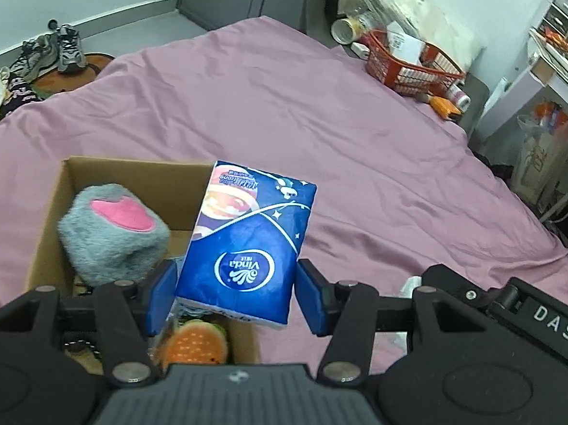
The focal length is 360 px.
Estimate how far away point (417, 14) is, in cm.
73.9
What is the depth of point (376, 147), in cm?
48.1
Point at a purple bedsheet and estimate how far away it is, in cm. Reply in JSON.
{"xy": [337, 149], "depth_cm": 46.3}
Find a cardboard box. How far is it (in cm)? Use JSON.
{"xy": [48, 241], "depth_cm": 24.1}
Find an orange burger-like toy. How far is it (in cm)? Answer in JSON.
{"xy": [195, 342], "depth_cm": 24.5}
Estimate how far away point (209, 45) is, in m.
0.565
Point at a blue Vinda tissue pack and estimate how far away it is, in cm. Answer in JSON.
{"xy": [248, 246], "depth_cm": 14.1}
